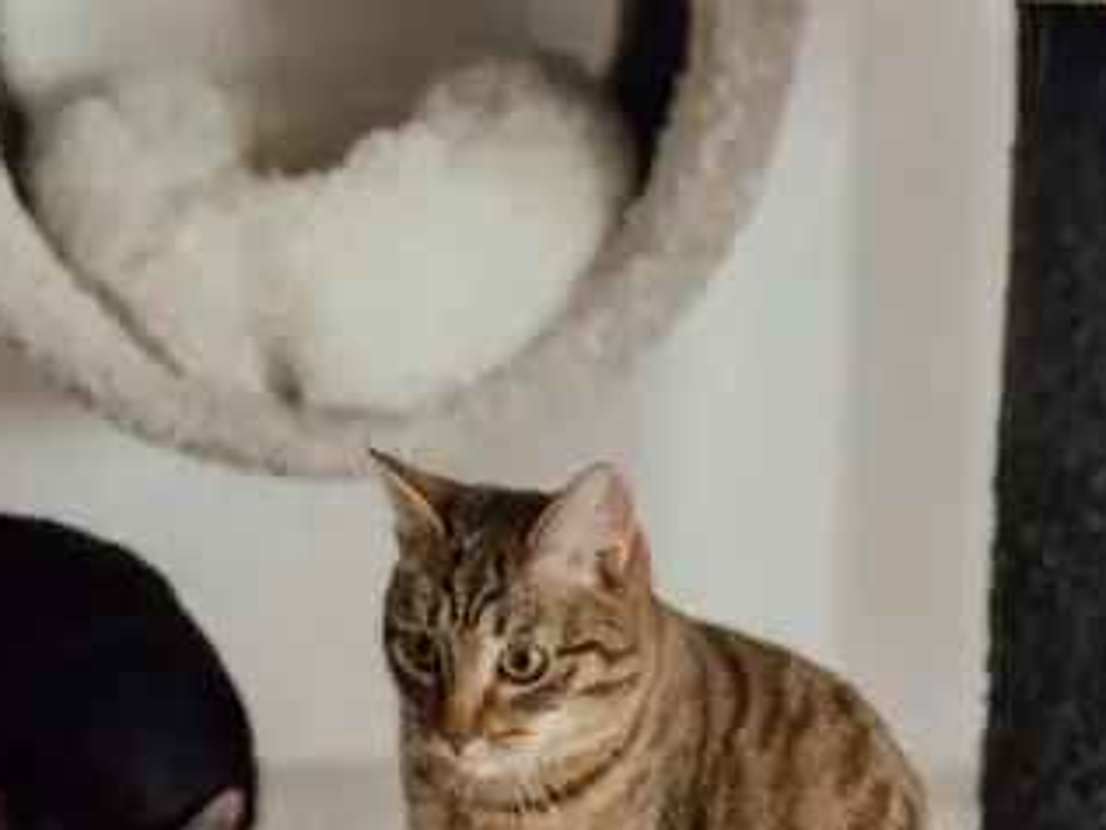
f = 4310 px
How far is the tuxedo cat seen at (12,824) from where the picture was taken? about 1.58 m
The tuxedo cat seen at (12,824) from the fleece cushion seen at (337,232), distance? about 0.35 m
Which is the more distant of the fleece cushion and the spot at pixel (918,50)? the spot at pixel (918,50)
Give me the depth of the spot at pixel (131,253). about 1.83 m
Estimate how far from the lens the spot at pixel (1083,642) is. about 1.83 m
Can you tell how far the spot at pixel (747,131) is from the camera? about 1.79 m
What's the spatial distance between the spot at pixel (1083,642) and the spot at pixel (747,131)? about 0.26 m
